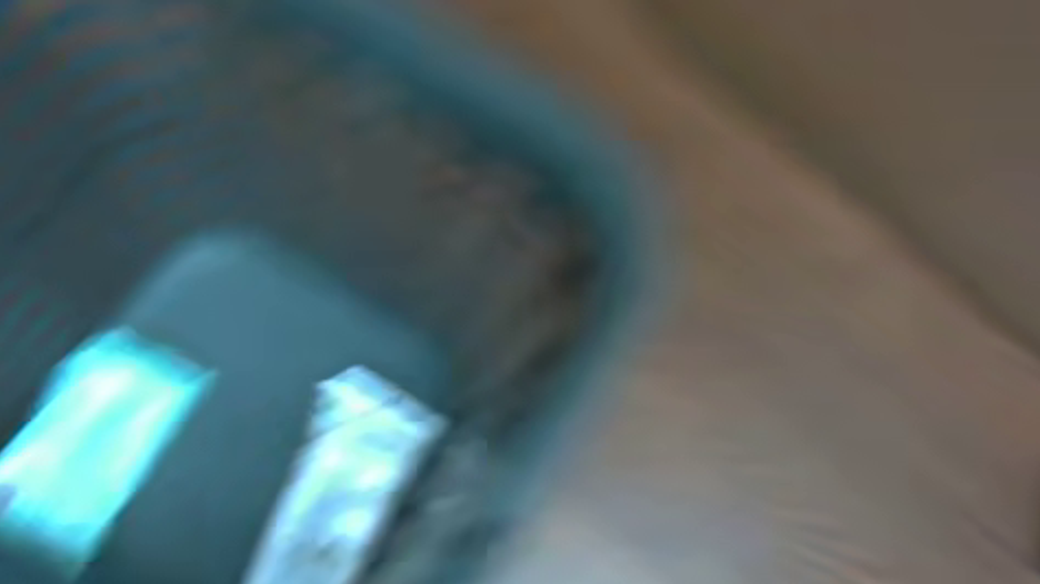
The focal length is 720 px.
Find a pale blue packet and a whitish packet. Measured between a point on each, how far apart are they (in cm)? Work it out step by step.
Pale blue packet: at (82, 429), depth: about 44.6 cm
Whitish packet: at (323, 538), depth: about 45.3 cm
Offset in the image plane: about 16.6 cm
Depth offset = 45.3 - 44.6 = 0.7 cm
Straight-line distance = sqrt(offset in the image plane^2 + depth offset^2) = sqrt(16.6^2 + 0.7^2) = 16.6 cm
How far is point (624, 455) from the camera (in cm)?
54.5
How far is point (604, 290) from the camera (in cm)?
26.2
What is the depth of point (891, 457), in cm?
58.3
